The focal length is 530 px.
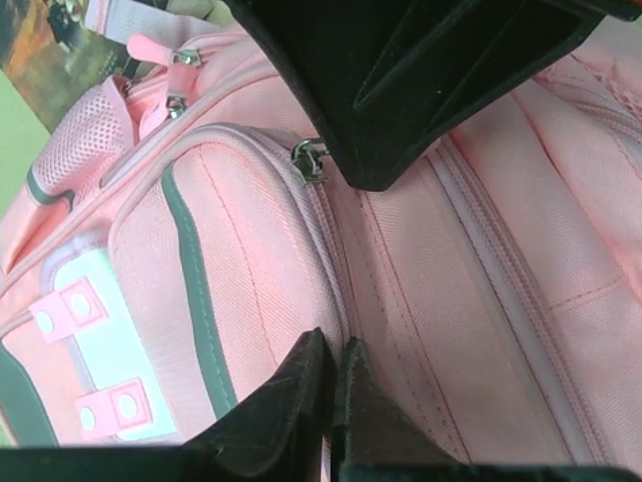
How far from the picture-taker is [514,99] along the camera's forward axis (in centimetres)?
15.4

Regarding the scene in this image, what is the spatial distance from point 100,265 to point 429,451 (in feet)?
0.758

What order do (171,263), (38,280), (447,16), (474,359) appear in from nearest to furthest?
(447,16)
(474,359)
(171,263)
(38,280)

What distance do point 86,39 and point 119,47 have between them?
0.097ft

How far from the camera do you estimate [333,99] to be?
123 millimetres

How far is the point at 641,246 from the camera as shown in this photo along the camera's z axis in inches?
5.61

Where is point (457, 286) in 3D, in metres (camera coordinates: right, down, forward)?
(0.038, 0.013, 0.145)

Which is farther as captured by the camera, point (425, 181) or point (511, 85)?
point (425, 181)

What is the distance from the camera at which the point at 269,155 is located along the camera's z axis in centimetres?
15.6

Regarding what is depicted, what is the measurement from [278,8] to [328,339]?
0.082 m

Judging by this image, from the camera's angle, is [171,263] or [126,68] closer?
[171,263]

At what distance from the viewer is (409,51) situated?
0.366 feet

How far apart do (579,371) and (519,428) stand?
2.3cm

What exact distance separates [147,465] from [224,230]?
138mm

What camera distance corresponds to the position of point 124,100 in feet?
0.998

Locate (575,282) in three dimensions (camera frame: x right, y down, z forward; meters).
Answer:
(0.073, 0.012, 0.144)

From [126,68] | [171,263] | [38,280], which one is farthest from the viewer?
[126,68]

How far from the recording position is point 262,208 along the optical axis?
15.6 cm

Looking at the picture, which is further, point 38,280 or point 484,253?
point 38,280

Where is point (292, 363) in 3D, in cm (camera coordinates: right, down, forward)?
(-0.6, 2.7, 11.7)

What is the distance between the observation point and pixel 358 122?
129 millimetres

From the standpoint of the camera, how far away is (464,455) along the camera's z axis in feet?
0.466

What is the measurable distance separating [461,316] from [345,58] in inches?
2.97
